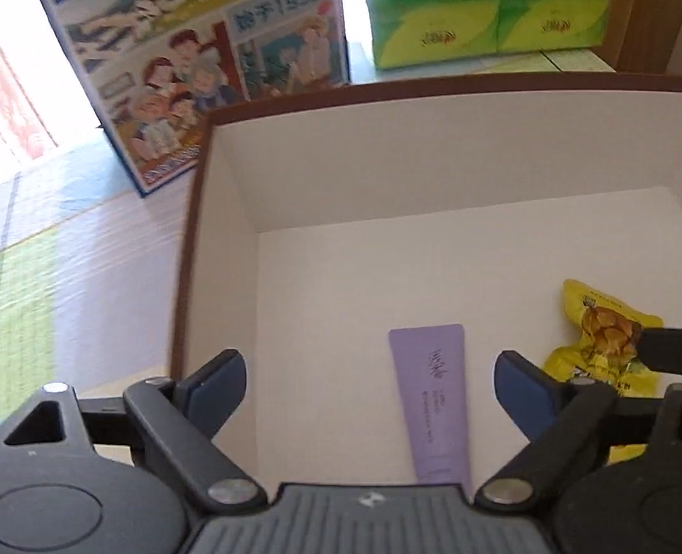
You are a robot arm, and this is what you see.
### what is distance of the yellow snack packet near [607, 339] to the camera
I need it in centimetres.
It's about 25.0 cm away.

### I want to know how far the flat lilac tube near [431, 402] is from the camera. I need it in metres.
The flat lilac tube near [431, 402] sits about 0.248 m away.

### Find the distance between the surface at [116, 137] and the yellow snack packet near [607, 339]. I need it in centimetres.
Just about 37.1 cm.

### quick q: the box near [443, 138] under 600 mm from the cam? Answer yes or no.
yes

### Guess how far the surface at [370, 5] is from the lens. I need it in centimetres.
Its depth is about 37.3 cm.

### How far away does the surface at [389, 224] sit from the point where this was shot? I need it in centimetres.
Estimated at 33.2 cm.

